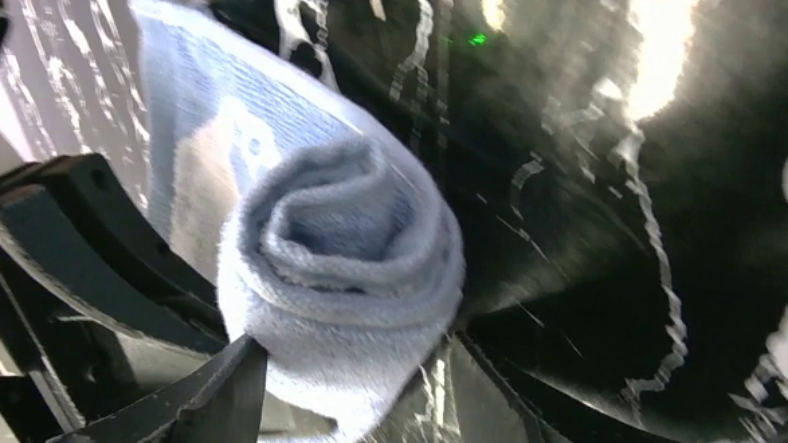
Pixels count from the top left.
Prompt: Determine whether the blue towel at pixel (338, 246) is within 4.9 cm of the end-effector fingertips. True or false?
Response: True

